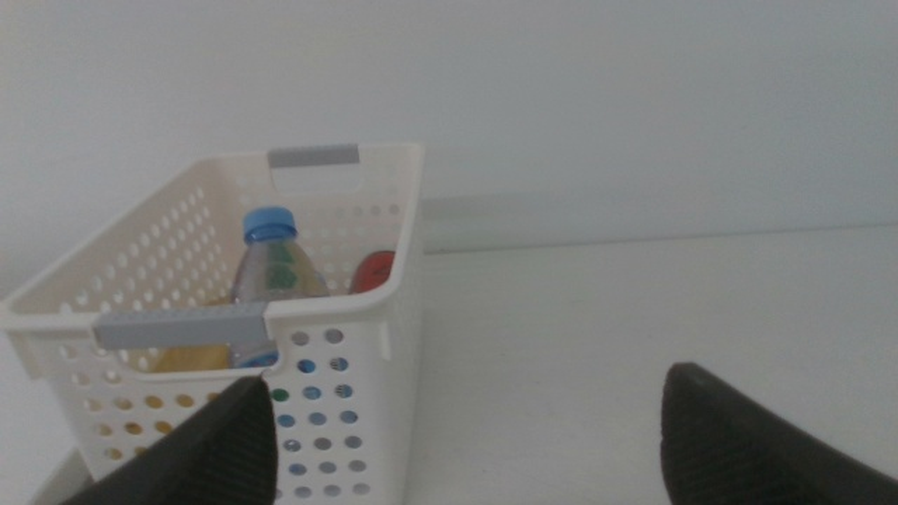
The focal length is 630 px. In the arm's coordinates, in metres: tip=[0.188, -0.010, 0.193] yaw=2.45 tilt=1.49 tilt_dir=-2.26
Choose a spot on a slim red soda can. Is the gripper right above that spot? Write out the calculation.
Slim red soda can: pixel (372, 270)
Spot straight below the gripper: below the picture
Error right in the picture ≈ -0.066 m
Error up in the picture ≈ 0.332 m
Picture right, in the arm's axes = (cos(yaw), sin(yaw)) = (cos(2.45), sin(2.45)) = (-0.770, 0.638)
Picture up, in the arm's axes = (-sin(yaw), cos(yaw)) = (-0.638, -0.770)
Move = error right · picture right + error up · picture up = -0.066 · (-0.770, 0.638) + 0.332 · (-0.638, -0.770) = (-0.161, -0.298) m
New position = tip + move = (0.188, -0.010) + (-0.161, -0.298) = (0.027, -0.308) m
Length of the move = √((-0.161)² + (-0.298)²) = 0.339 m
Lined up (within 0.02 m)? 0.339 ≥ 0.02, so no
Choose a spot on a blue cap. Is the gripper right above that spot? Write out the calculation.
Blue cap: pixel (270, 223)
Spot straight below the gripper: below the picture
Error right in the picture ≈ -0.120 m
Error up in the picture ≈ 0.275 m
Picture right, in the arm's axes = (cos(yaw), sin(yaw)) = (cos(2.45), sin(2.45)) = (-0.770, 0.638)
Picture up, in the arm's axes = (-sin(yaw), cos(yaw)) = (-0.638, -0.770)
Move = error right · picture right + error up · picture up = -0.120 · (-0.770, 0.638) + 0.275 · (-0.638, -0.770) = (-0.083, -0.288) m
New position = tip + move = (0.188, -0.010) + (-0.083, -0.288) = (0.105, -0.298) m
Length of the move = √((-0.083)² + (-0.288)²) = 0.300 m
Lined up (within 0.02 m)? 0.300 ≥ 0.02, so no
